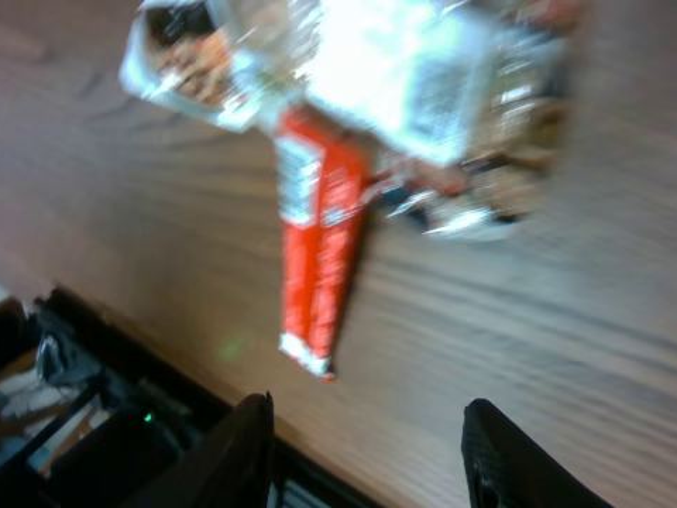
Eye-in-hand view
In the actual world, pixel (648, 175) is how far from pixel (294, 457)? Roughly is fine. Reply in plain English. Around 267 mm.
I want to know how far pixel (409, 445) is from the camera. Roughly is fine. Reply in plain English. I'd say 240 mm.
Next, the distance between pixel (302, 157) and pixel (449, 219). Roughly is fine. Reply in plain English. Close to 52 mm.
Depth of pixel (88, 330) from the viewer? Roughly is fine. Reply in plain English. I'd estimate 369 mm.
